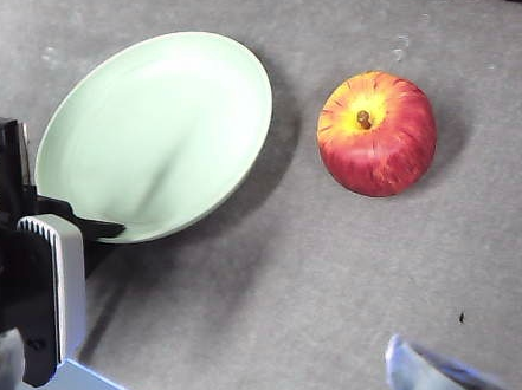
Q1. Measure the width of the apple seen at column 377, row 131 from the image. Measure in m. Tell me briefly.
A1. Best guess: 0.068m.

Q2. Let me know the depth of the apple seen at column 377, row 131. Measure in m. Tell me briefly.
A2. Its depth is about 0.308m.

